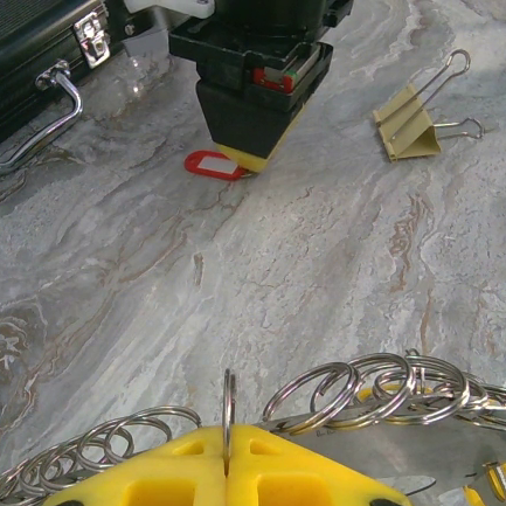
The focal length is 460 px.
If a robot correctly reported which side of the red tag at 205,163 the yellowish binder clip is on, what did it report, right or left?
right

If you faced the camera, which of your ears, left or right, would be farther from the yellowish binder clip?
right

